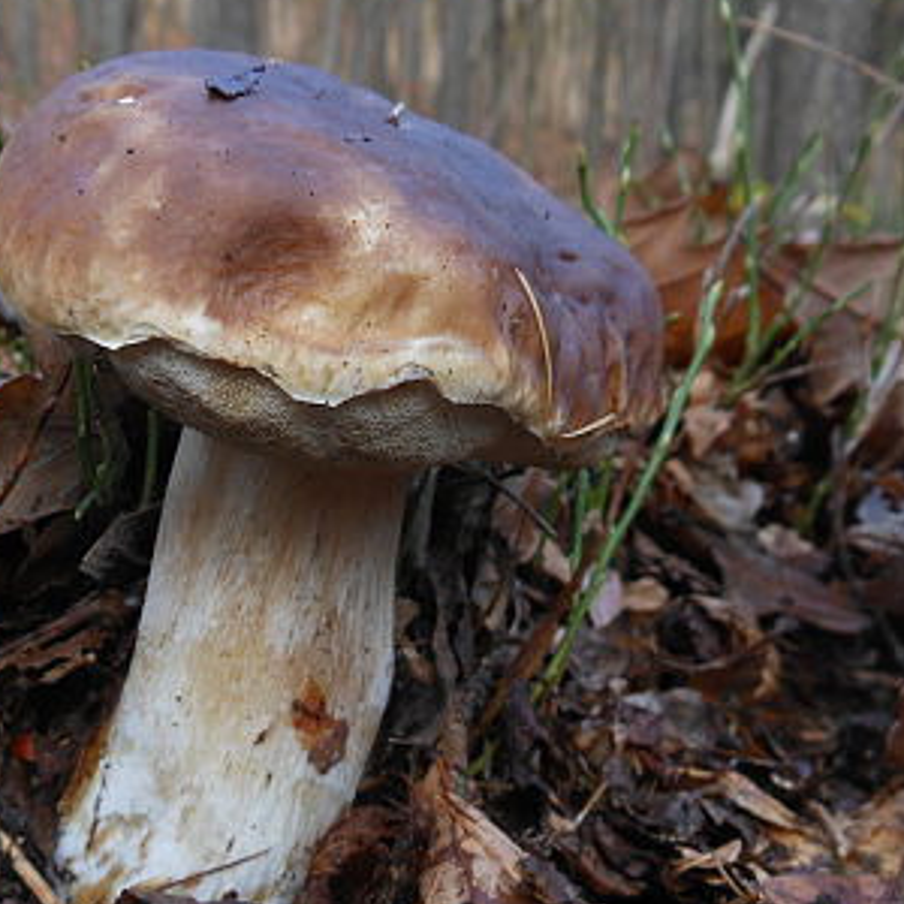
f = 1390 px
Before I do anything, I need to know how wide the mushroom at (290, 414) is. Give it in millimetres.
116 mm
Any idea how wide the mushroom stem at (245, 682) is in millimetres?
40 mm wide.
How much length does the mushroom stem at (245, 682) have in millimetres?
I'd say 71 mm.
